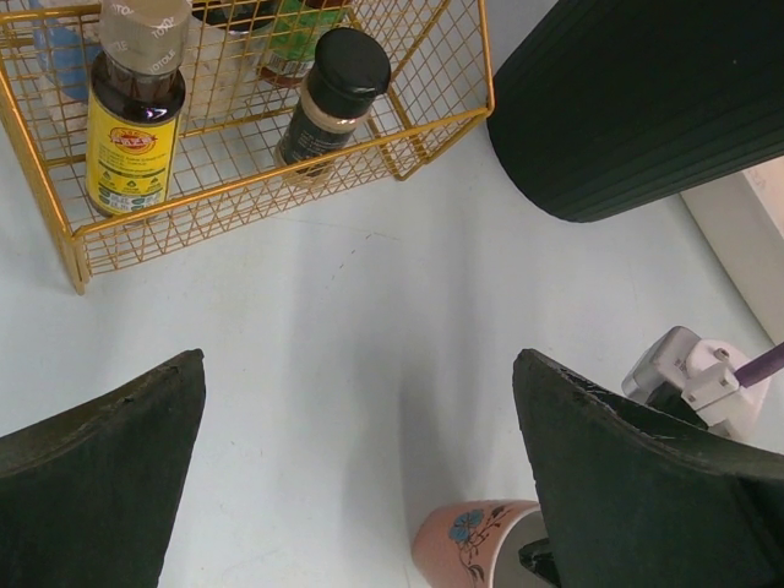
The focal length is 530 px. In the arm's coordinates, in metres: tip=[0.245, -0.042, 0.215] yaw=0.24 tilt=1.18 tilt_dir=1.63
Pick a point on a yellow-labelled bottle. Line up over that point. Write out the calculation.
Yellow-labelled bottle: at (137, 88)
Where the gripper would land: (230, 405)
Error right in the image ≈ -0.069 m
Error up in the image ≈ 0.110 m
Image right, in the arm's axes = (cos(yaw), sin(yaw)) = (cos(0.24), sin(0.24)) = (0.971, 0.238)
Image up, in the arm's axes = (-sin(yaw), cos(yaw)) = (-0.238, 0.971)
Move = error right × image right + error up × image up = -0.069 × (0.971, 0.238) + 0.110 × (-0.238, 0.971) = (-0.093, 0.090) m
New position = tip + move = (0.245, -0.042) + (-0.093, 0.090) = (0.152, 0.048) m
Length of the move = √((-0.093)² + 0.090²) = 0.129 m
Lined up already (within 0.02 m)? 0.129 ≥ 0.02, so no
